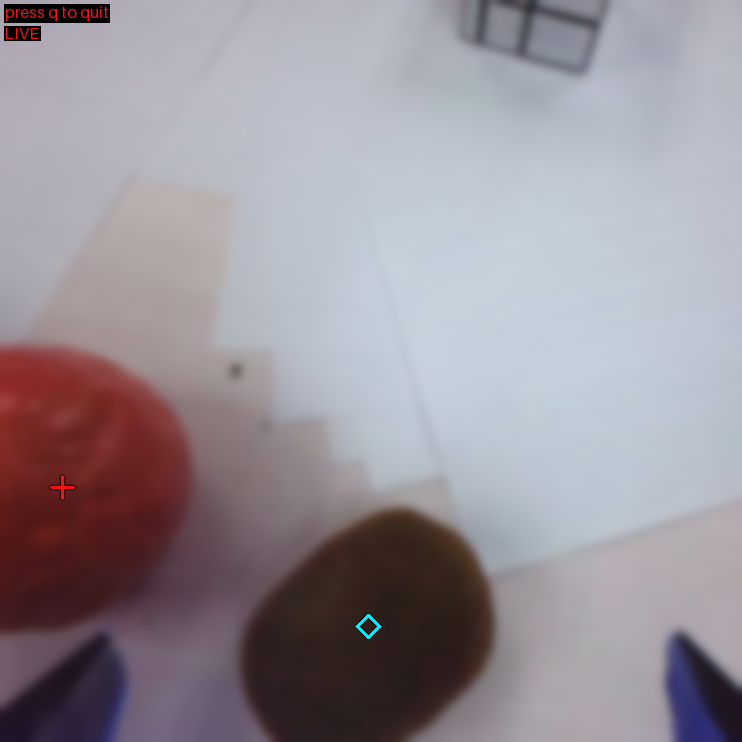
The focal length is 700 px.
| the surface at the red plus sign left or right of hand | left |
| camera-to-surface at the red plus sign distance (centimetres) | 16 |
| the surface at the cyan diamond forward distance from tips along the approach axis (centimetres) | 5 |
